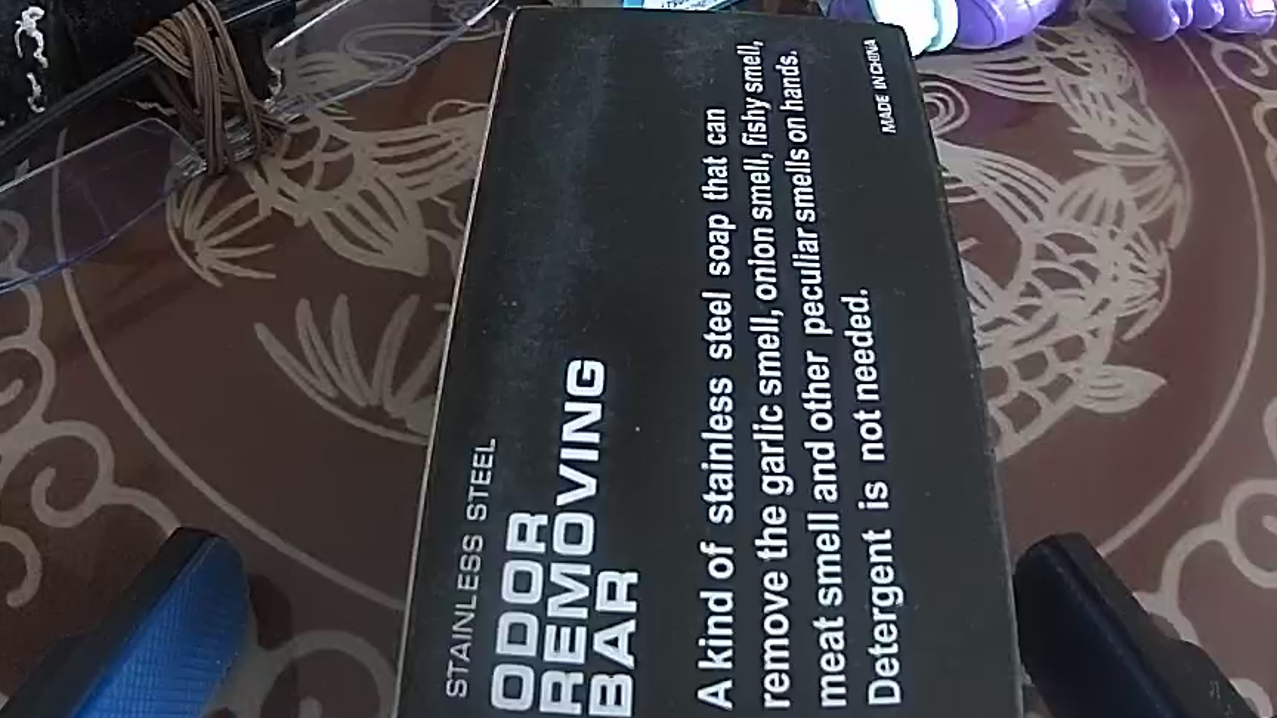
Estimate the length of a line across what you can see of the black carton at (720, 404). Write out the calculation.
Actual size ≈ 5.7 cm
Endpoints: (436, 397), (987, 411)
Apparent size = √((987 − 436)² + (411 − 397)²) = 551 px
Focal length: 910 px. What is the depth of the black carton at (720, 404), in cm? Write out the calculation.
Depth = focal length × actual size / apparent size = 910 × 5.7 / 551 = 9.4 cm
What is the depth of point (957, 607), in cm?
7.8
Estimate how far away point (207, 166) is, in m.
0.150
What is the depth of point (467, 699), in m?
0.073
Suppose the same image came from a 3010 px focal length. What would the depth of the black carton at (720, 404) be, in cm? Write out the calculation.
Depth = focal length × actual size / apparent size = 3010 × 5.7 / 551 = 31.1 cm
